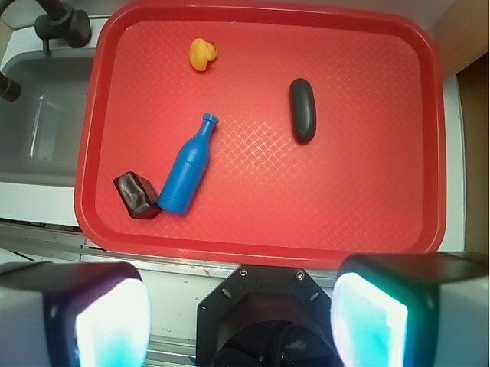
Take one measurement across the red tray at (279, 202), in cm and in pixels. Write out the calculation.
Actual span: about 43.9 cm
Opposite edges: (85, 120), (444, 147)
Span in the image = sqrt((444 - 85)^2 + (147 - 120)^2) = 360 px
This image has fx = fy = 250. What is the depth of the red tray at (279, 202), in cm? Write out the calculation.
Distance from the camera = focal length * actual span / span in the image = 250 * 43.9 / 360 = 30.5 cm
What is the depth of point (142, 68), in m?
0.32
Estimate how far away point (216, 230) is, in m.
0.30
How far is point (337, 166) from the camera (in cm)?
30.2
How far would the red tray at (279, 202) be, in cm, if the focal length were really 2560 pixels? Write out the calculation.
Distance from the camera = focal length * actual span / span in the image = 2560 * 43.9 / 360 = 312.2 cm
